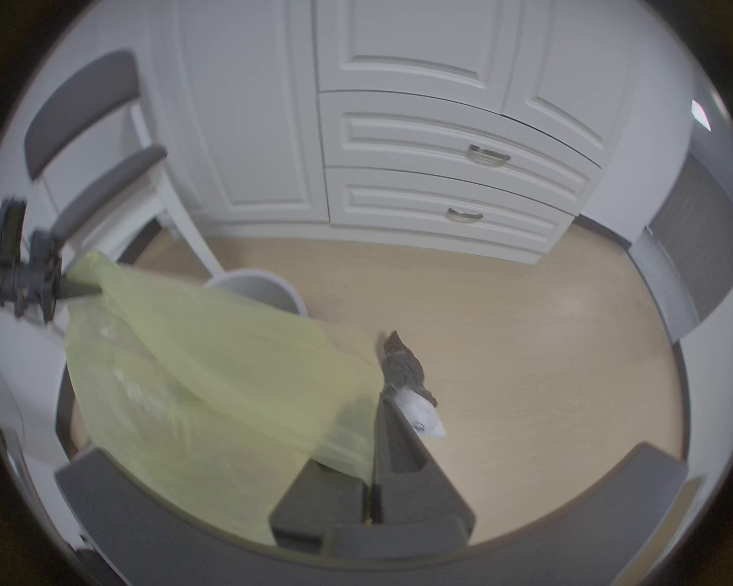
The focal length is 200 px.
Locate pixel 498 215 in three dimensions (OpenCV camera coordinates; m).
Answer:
(0.395, -0.234, 0.504)

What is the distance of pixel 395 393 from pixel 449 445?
176 millimetres

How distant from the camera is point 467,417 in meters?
0.367

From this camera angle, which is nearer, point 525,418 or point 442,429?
point 442,429

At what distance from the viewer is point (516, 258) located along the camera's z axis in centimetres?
63.7

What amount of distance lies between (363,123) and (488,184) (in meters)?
0.350

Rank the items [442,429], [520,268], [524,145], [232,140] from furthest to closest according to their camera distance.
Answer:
[520,268] → [232,140] → [524,145] → [442,429]

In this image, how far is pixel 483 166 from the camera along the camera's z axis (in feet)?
1.304

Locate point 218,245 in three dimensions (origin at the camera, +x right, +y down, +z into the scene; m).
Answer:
(-0.581, -0.189, 0.657)

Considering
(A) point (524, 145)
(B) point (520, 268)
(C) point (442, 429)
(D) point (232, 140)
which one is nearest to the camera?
(C) point (442, 429)

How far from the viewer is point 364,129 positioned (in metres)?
0.365

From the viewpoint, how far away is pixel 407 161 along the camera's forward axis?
1.381 ft

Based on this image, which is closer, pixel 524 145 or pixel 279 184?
pixel 524 145

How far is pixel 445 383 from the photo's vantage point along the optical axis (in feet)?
1.355

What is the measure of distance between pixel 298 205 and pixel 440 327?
0.536 meters

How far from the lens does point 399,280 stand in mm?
577

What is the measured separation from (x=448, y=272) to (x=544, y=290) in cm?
40.8

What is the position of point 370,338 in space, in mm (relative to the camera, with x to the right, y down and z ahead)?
(10, 108, 470)

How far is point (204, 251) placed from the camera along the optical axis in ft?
1.017

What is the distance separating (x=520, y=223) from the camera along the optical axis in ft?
1.668

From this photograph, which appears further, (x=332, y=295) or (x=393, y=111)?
(x=332, y=295)

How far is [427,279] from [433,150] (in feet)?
1.156

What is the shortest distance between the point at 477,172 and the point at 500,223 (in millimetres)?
200
